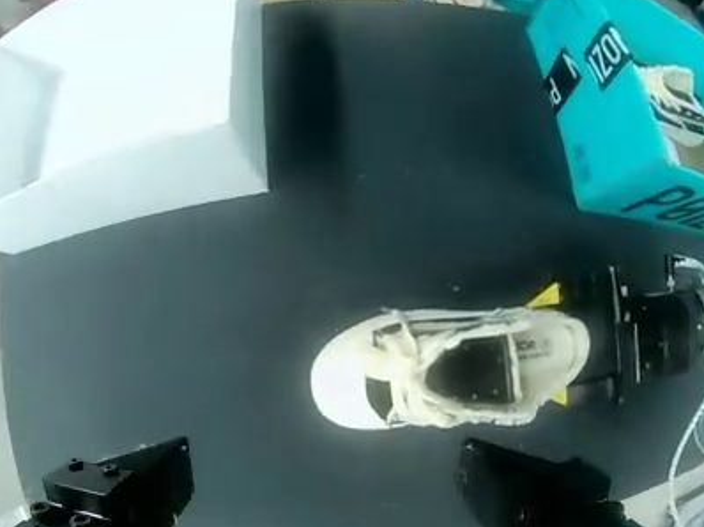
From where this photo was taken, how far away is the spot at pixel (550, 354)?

0.317m

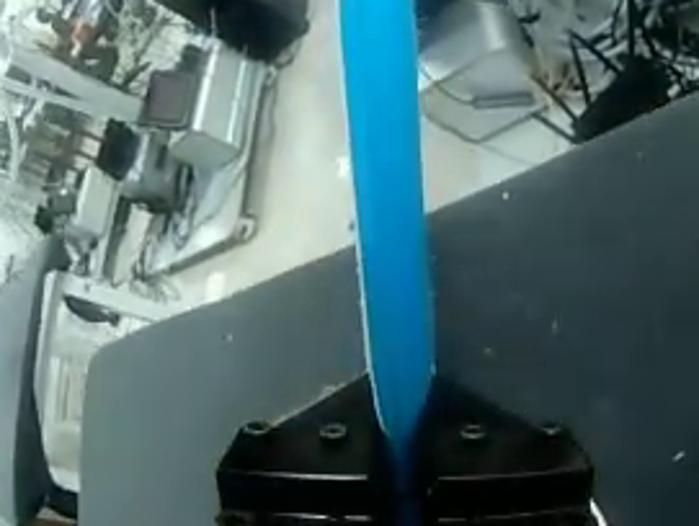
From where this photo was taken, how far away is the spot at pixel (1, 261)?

2.930m

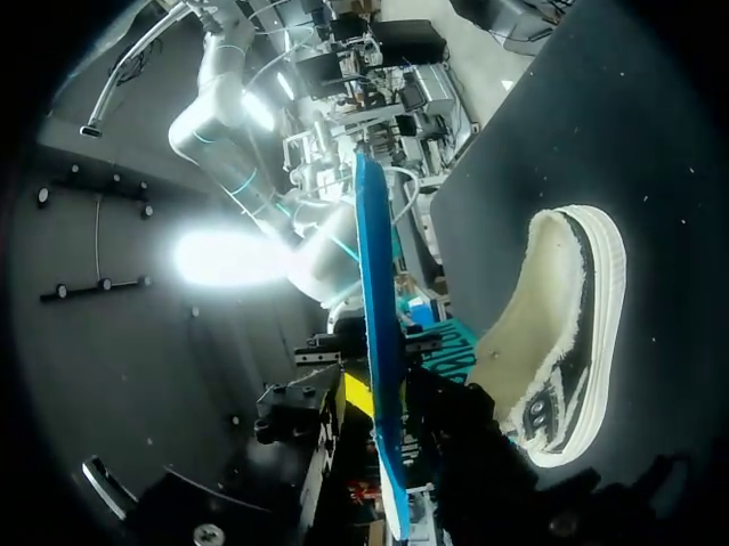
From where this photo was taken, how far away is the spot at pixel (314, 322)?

3.907m

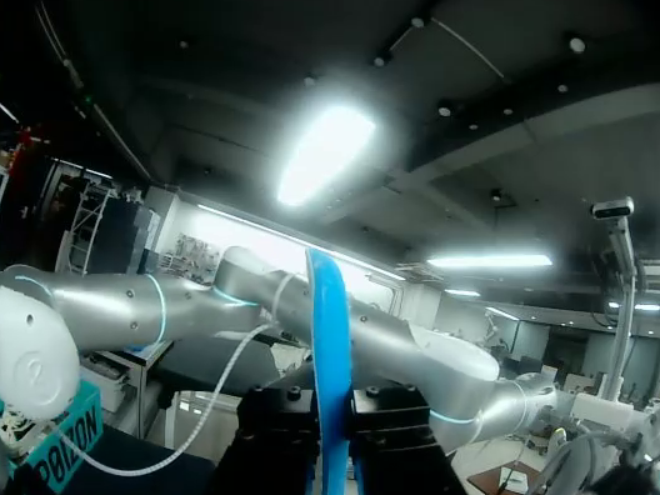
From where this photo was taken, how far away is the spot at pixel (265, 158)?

2.626m

